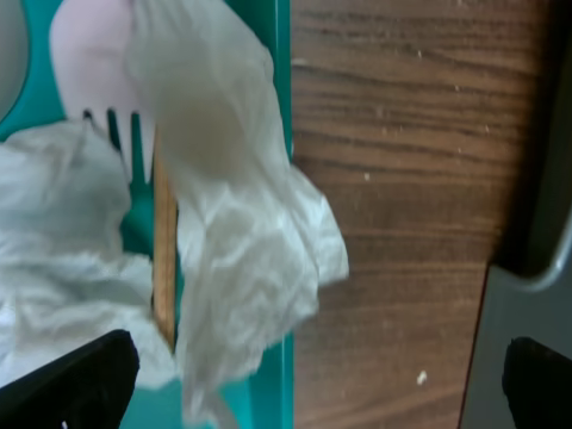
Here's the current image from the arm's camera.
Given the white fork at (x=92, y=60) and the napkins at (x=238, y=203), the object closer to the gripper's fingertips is the napkins.
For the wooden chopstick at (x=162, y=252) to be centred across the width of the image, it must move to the right.
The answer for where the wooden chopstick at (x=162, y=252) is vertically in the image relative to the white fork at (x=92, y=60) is down.
